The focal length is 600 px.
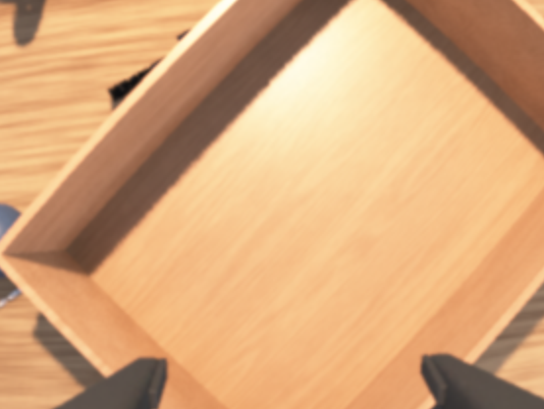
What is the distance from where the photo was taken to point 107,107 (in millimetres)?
341

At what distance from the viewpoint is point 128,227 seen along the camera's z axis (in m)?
0.335

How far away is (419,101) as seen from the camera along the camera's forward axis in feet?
1.100

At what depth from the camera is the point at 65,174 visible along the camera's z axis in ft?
0.825

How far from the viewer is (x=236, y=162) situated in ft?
1.100

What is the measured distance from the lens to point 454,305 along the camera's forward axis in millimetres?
311

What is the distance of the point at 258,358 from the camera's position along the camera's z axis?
12.99 inches

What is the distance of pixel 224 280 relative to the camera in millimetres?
332
